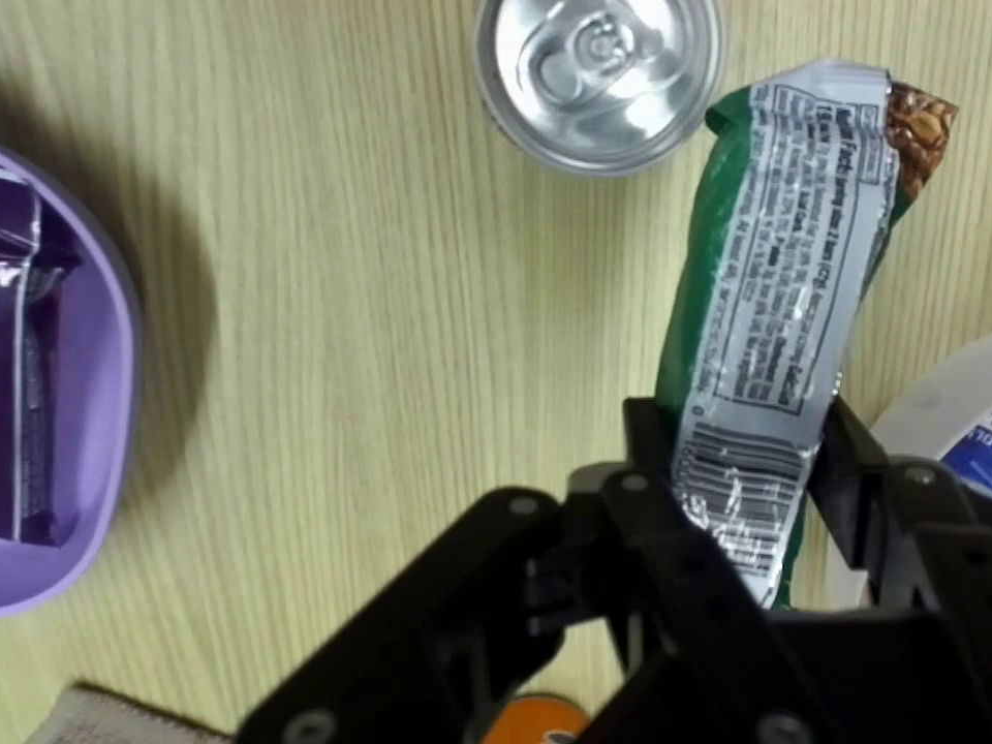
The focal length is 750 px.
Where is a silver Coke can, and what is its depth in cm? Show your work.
Pixel: (600, 76)
Endpoints: (481, 88), (714, 88)
Span in pixels = 714 - 481 = 233 px
Actual span ≈ 5.1 cm
Distance = focal length * actual span / span in pixels = 750 * 5.1 / 233 = 16.4 cm
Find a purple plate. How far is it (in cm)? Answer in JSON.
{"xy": [121, 413], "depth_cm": 25.7}
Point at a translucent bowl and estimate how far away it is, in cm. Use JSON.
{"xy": [946, 376], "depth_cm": 25.4}
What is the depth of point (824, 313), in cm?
14.3
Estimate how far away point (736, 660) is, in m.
0.078
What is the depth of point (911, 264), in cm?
29.1
